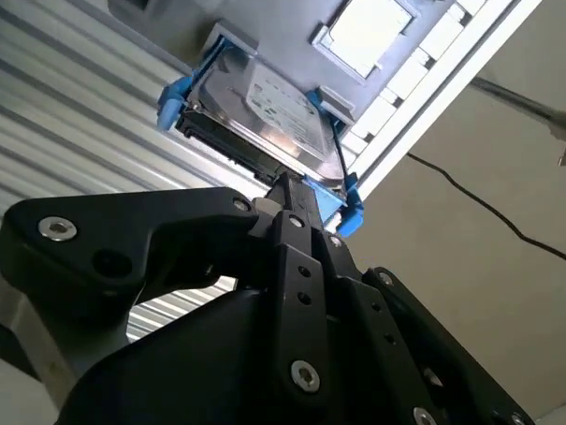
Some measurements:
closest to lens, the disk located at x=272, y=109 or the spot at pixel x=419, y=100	the disk located at x=272, y=109
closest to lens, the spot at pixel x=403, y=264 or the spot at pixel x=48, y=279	the spot at pixel x=48, y=279
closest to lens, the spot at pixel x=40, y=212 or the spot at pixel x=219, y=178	the spot at pixel x=40, y=212
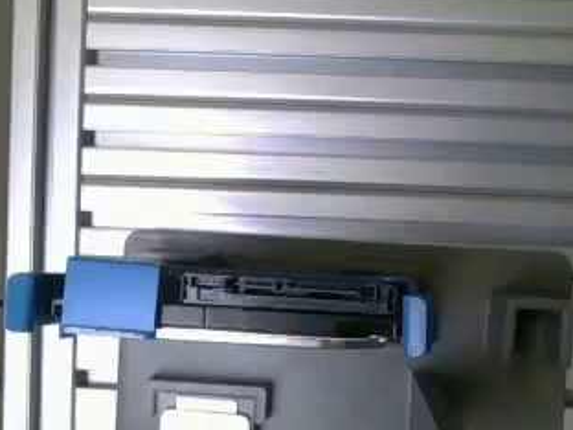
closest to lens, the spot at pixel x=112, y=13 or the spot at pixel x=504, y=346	the spot at pixel x=504, y=346
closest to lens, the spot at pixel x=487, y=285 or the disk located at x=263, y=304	the disk located at x=263, y=304
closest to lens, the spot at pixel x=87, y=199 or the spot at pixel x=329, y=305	the spot at pixel x=329, y=305
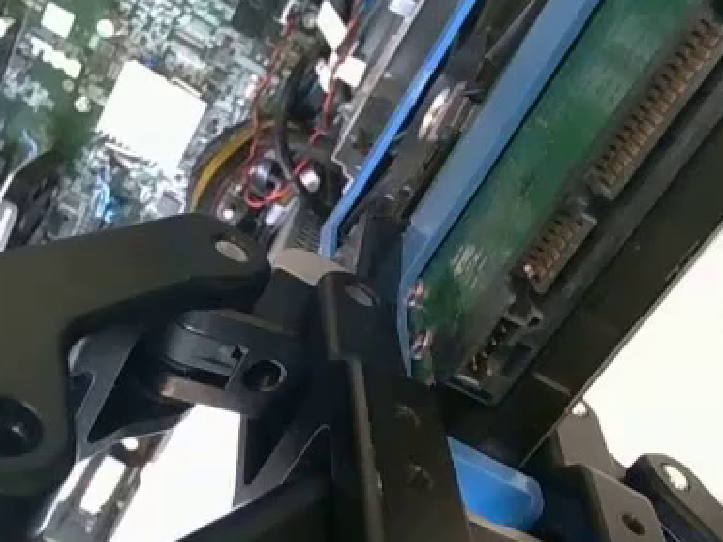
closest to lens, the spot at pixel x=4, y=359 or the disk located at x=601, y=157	the spot at pixel x=4, y=359
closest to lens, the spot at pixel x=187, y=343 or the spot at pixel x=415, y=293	the spot at pixel x=187, y=343
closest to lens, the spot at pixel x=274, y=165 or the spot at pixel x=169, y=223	the spot at pixel x=169, y=223
